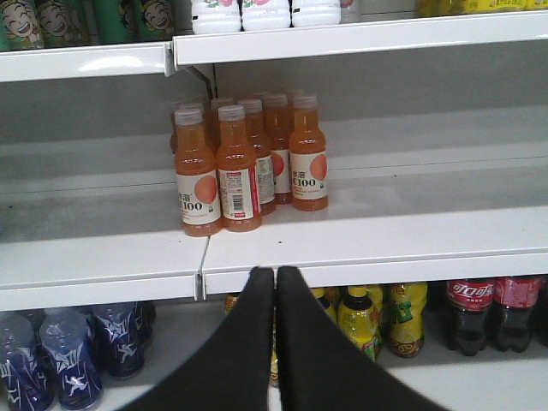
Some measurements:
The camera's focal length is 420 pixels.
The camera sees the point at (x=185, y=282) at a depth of 0.58 metres.
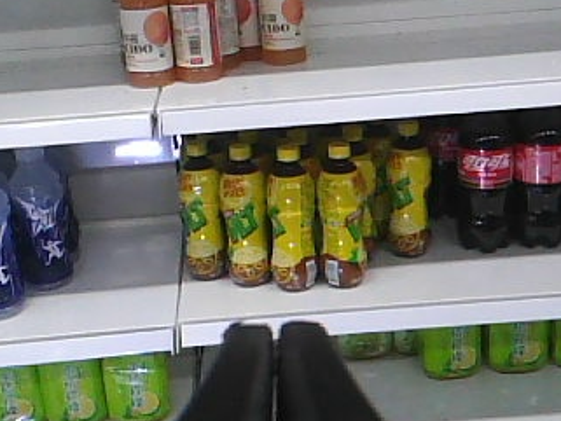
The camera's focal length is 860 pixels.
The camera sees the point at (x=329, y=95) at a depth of 1.05 metres.
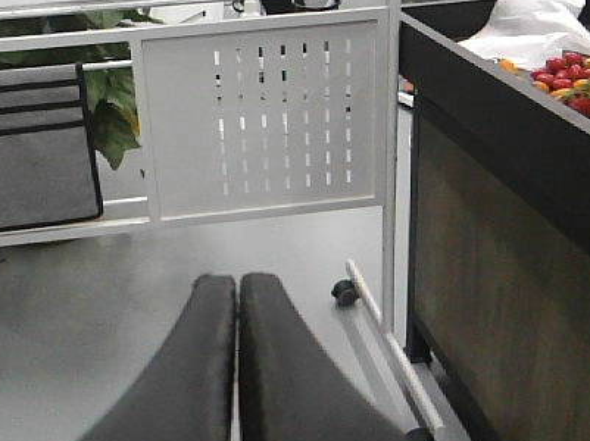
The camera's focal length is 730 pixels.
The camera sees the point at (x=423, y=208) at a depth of 1.41 metres.
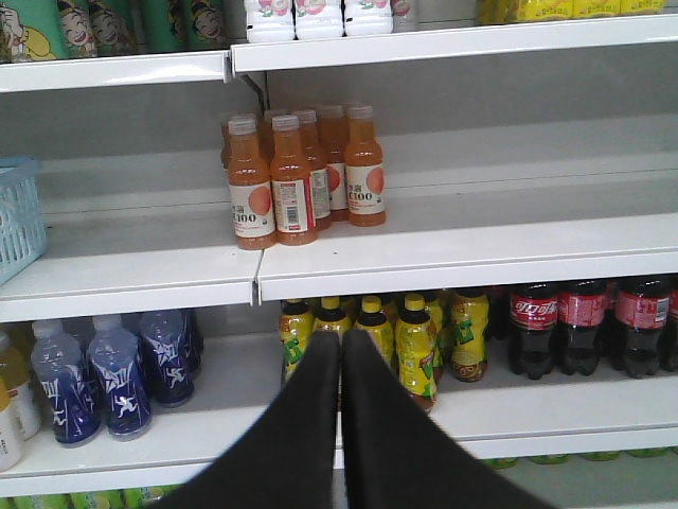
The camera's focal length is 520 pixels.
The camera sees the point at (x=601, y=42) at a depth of 0.60 metres.
